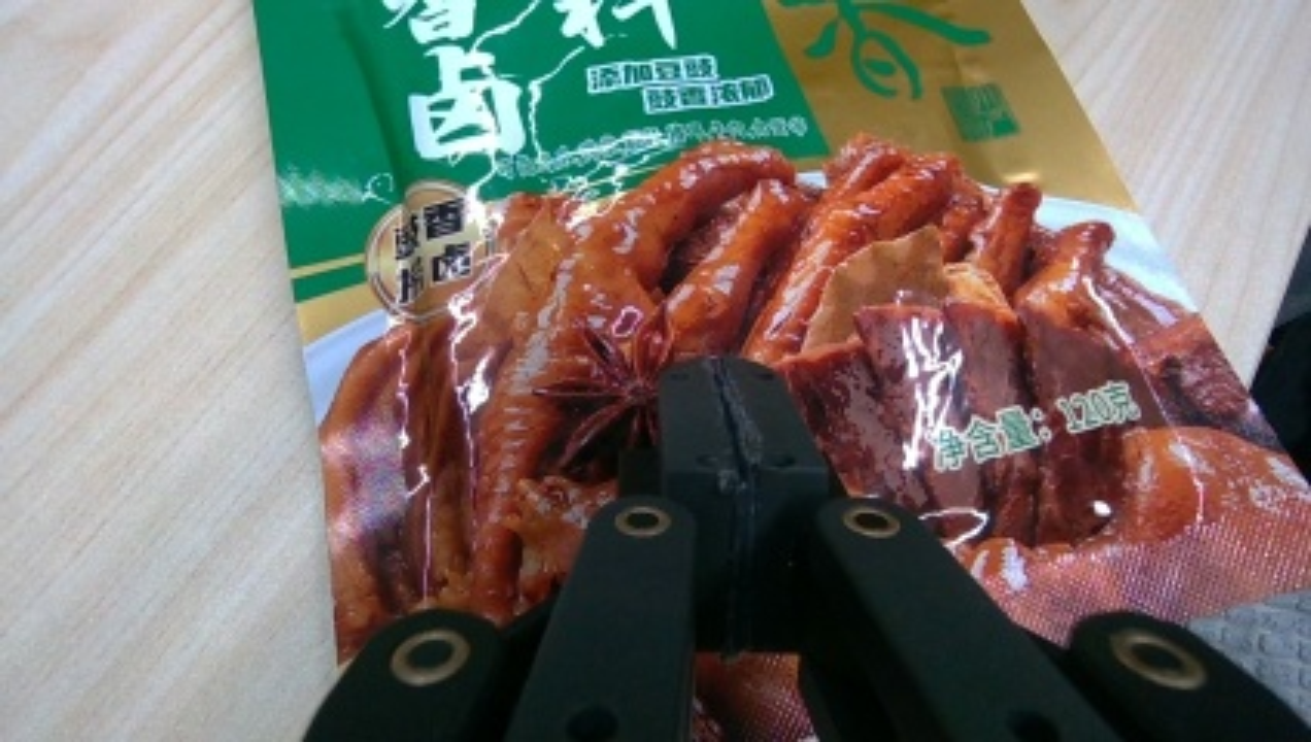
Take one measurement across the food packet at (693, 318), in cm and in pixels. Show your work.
True size ≈ 16.6 cm
Edge pixels: (305, 330), (1192, 303)
Size in the image = √((1192 - 305)² + (330 - 303)²) = 887 px
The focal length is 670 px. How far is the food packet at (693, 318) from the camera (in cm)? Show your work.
Depth = focal length · true size / size in the image = 670 · 16.6 / 887 = 12.5 cm
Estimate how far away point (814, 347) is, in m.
0.118
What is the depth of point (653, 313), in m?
0.119
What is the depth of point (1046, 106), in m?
0.142
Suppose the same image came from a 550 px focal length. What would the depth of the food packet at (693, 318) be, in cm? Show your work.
Depth = focal length · true size / size in the image = 550 · 16.6 / 887 = 10.3 cm
